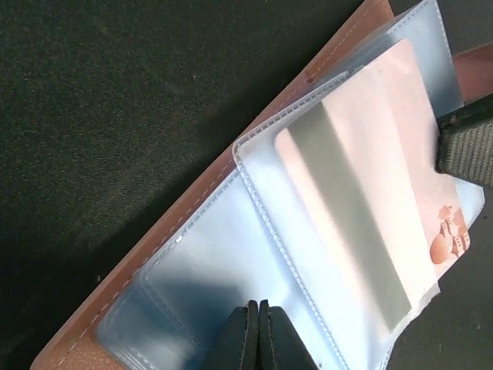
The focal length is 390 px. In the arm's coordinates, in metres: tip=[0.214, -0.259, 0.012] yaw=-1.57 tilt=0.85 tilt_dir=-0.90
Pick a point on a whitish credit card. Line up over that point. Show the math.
Whitish credit card: pixel (374, 177)
Going straight down, the gripper lands at: (230, 316)
Offset right in the image ≈ 0.037 m
Offset up in the image ≈ 0.038 m
Image right, in the arm's axes = (cos(yaw), sin(yaw)) = (cos(-1.57), sin(-1.57)) = (0.001, -1.000)
Image up, in the arm's axes = (-sin(yaw), cos(yaw)) = (1.000, 0.001)
Move = offset right × image right + offset up × image up = 0.037 × (0.001, -1.000) + 0.038 × (1.000, 0.001) = (0.038, -0.037) m
Target = tip + move = (0.214, -0.259) + (0.038, -0.037) = (0.252, -0.296) m
Distance to move = √(0.038² + (-0.037)²) = 0.053 m
Lined up to begin with (within 0.02 m)? 0.053 ≥ 0.02, so no
